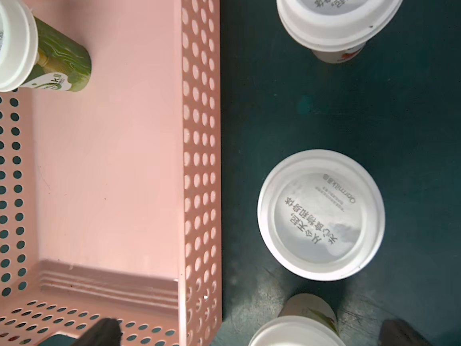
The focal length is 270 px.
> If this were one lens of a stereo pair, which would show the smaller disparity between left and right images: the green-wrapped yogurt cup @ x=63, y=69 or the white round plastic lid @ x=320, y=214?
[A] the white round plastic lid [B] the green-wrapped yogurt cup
[B]
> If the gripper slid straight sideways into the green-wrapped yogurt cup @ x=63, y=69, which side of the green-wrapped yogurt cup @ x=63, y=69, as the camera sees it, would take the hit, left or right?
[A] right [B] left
[A]
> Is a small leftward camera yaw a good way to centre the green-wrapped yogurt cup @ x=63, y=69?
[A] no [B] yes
[B]
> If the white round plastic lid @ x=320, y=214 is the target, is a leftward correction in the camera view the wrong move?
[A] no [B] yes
[B]
